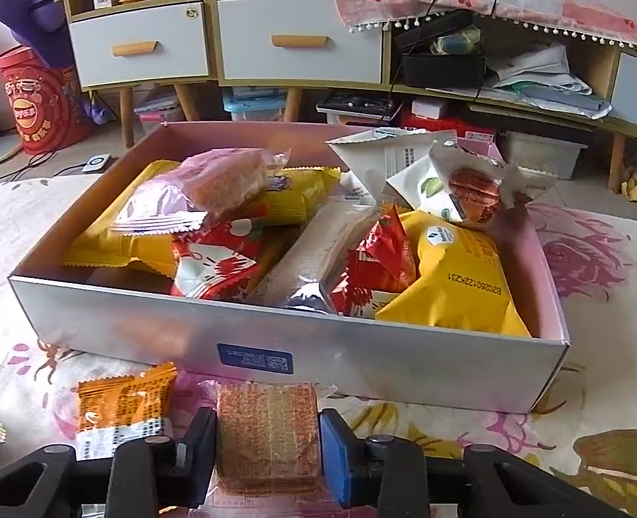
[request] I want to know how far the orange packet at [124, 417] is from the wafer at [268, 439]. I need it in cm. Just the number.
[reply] 8.2
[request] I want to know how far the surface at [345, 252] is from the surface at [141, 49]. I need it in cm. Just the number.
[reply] 99.5
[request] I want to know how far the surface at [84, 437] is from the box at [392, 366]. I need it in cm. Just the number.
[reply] 13.1
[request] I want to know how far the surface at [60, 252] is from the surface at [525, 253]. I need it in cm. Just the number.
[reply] 24.6
